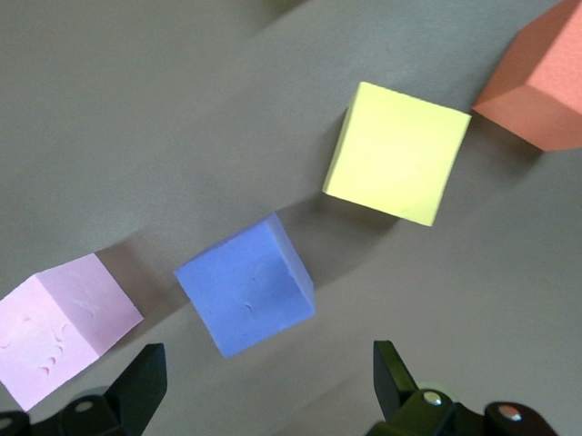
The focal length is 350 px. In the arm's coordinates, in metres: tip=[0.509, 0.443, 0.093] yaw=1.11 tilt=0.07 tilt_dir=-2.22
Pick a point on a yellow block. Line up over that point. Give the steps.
Yellow block: at (398, 152)
Spot straight below the gripper: (277, 320)
Offset right in the picture ~ 0.066 m
Offset up in the picture ~ 0.093 m
Picture right, in the arm's axes = (cos(yaw), sin(yaw)) = (cos(1.11), sin(1.11)) = (0.445, 0.896)
Picture up, in the arm's axes = (-sin(yaw), cos(yaw)) = (-0.896, 0.445)
Move = offset right * picture right + offset up * picture up = 0.066 * (0.445, 0.896) + 0.093 * (-0.896, 0.445) = (-0.054, 0.101) m
Target = tip + move = (0.509, 0.443) + (-0.054, 0.101) = (0.455, 0.544) m
Length of the move = sqrt((-0.054)**2 + 0.101**2) = 0.115 m
Lined up already (within 0.02 m)? 0.115 >= 0.02, so no
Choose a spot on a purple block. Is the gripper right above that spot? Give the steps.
Purple block: at (245, 282)
Spot straight below the gripper: (277, 320)
Offset right in the picture ~ -0.017 m
Offset up in the picture ~ 0.023 m
Picture right, in the arm's axes = (cos(yaw), sin(yaw)) = (cos(1.11), sin(1.11)) = (0.445, 0.896)
Picture up, in the arm's axes = (-sin(yaw), cos(yaw)) = (-0.896, 0.445)
Move = offset right * picture right + offset up * picture up = -0.017 * (0.445, 0.896) + 0.023 * (-0.896, 0.445) = (-0.028, -0.005) m
Target = tip + move = (0.509, 0.443) + (-0.028, -0.005) = (0.481, 0.438) m
Length of the move = sqrt((-0.028)**2 + (-0.005)**2) = 0.028 m
Lined up (within 0.02 m)? 0.028 >= 0.02, so no
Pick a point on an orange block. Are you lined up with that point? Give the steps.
Orange block: at (536, 83)
Spot straight below the gripper: (277, 320)
Offset right in the picture ~ 0.134 m
Offset up in the picture ~ 0.127 m
Picture right, in the arm's axes = (cos(yaw), sin(yaw)) = (cos(1.11), sin(1.11)) = (0.445, 0.896)
Picture up, in the arm's axes = (-sin(yaw), cos(yaw)) = (-0.896, 0.445)
Move = offset right * picture right + offset up * picture up = 0.134 * (0.445, 0.896) + 0.127 * (-0.896, 0.445) = (-0.054, 0.177) m
Target = tip + move = (0.509, 0.443) + (-0.054, 0.177) = (0.455, 0.620) m
Length of the move = sqrt((-0.054)**2 + 0.177**2) = 0.185 m
Lined up (within 0.02 m)? 0.185 >= 0.02, so no
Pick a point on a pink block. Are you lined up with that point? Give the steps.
Pink block: at (59, 322)
Spot straight below the gripper: (277, 320)
Offset right in the picture ~ -0.129 m
Offset up in the picture ~ -0.003 m
Picture right, in the arm's axes = (cos(yaw), sin(yaw)) = (cos(1.11), sin(1.11)) = (0.445, 0.896)
Picture up, in the arm's axes = (-sin(yaw), cos(yaw)) = (-0.896, 0.445)
Move = offset right * picture right + offset up * picture up = -0.129 * (0.445, 0.896) + (-0.003) * (-0.896, 0.445) = (-0.055, -0.117) m
Target = tip + move = (0.509, 0.443) + (-0.055, -0.117) = (0.454, 0.326) m
Length of the move = sqrt((-0.055)**2 + (-0.117)**2) = 0.129 m
Lined up (within 0.02 m)? 0.129 >= 0.02, so no
